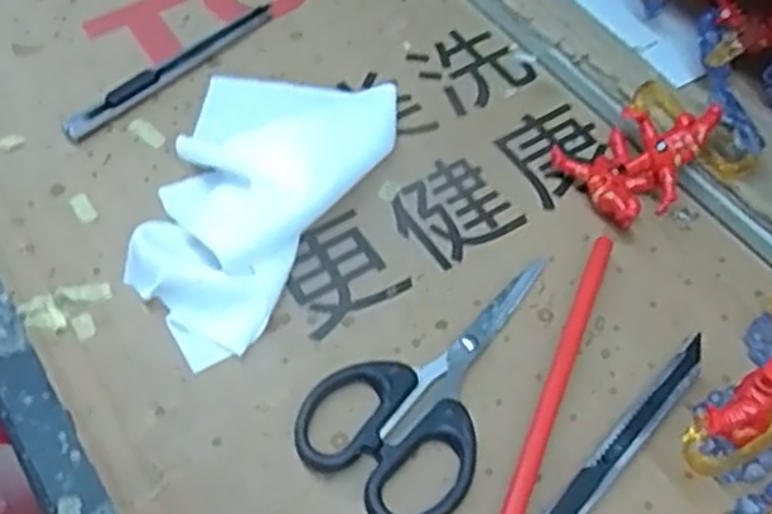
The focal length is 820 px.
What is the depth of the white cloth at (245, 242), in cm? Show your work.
Edge pixels: (392, 83), (189, 368)
Real size ≈ 15.3 cm
Size in the image = √((392 - 189)² + (368 - 83)²) = 350 px
Depth = focal length · real size / size in the image = 820 · 15.3 / 350 = 35.8 cm
